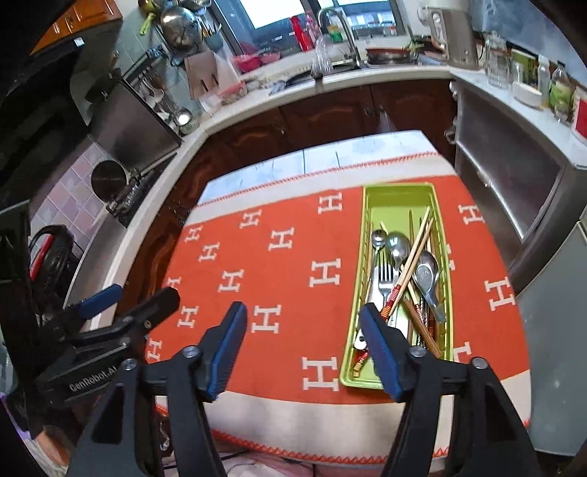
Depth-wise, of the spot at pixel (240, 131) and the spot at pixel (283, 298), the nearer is the spot at pixel (283, 298).
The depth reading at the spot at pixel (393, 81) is 628 mm.
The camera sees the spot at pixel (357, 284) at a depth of 263 mm.
